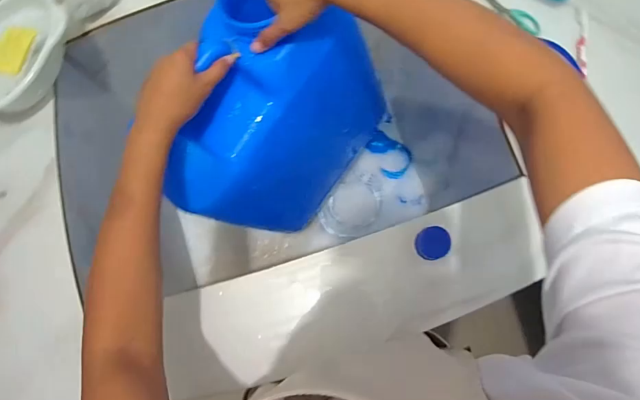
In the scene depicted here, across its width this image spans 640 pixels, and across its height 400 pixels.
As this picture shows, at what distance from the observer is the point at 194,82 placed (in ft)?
1.33

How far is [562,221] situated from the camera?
0.19 metres

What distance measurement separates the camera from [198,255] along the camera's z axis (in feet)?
2.86

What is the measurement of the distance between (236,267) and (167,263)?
0.516ft

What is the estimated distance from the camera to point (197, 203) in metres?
0.46

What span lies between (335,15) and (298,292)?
0.31 metres

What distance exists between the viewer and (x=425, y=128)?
34.92 inches

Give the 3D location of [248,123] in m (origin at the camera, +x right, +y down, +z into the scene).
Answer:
(-0.080, -0.084, 0.462)

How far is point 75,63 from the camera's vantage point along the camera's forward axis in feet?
1.85

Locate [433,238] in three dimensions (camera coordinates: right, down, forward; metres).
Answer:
(0.127, 0.045, 0.467)

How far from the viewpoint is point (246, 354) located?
45.5cm

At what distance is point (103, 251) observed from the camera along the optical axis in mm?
325

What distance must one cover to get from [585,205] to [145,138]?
0.35m

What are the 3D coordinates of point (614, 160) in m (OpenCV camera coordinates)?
(0.167, -0.018, 0.197)

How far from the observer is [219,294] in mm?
474
